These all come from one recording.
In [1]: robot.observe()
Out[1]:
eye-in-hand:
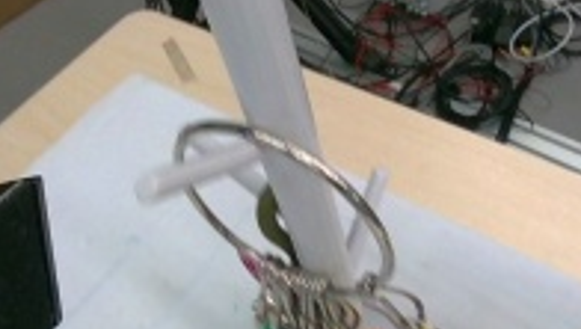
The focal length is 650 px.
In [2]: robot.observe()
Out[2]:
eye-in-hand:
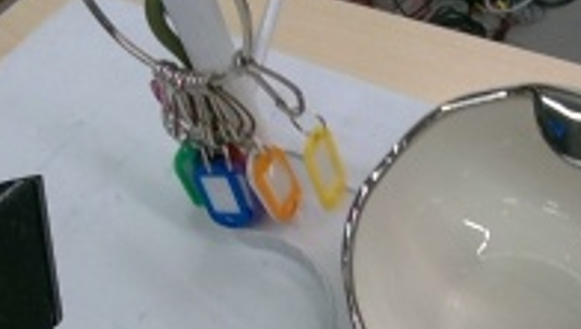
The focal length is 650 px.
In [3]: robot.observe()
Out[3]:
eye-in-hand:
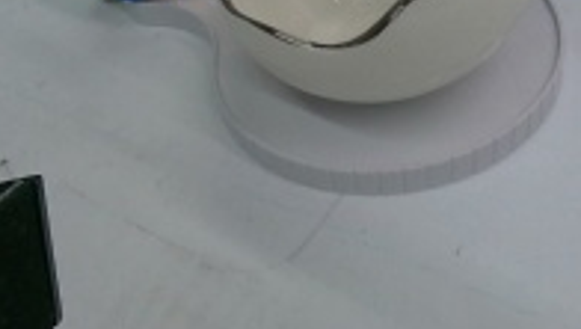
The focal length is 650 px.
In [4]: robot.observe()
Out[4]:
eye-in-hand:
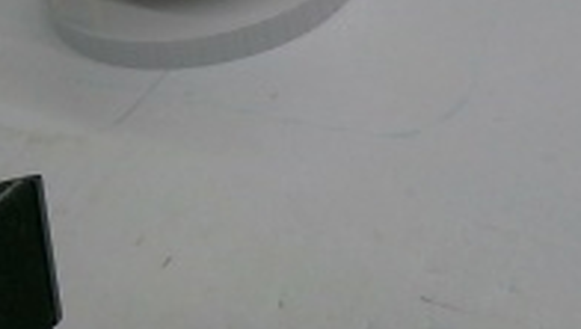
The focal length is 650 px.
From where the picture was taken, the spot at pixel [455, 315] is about 7.4 inches away.
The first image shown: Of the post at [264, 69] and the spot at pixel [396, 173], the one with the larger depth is the spot at pixel [396, 173].
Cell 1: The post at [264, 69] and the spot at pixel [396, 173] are 11.6 inches apart.
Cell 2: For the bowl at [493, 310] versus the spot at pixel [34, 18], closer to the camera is the bowl at [493, 310].
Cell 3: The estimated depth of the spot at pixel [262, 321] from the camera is 9.6 inches.
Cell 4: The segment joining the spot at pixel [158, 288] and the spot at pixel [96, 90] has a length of 4.5 inches.
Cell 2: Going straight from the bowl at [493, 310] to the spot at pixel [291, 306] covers 3.9 inches.
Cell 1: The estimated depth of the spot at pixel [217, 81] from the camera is 20.6 inches.
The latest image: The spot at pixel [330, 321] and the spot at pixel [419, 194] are 2.2 inches apart.
